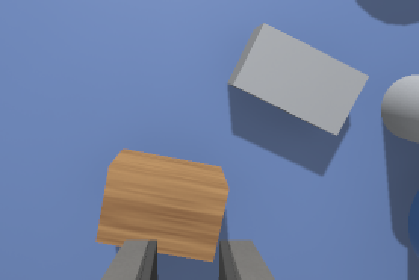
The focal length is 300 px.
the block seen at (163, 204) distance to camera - 10 centimeters
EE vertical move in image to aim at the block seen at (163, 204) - Up
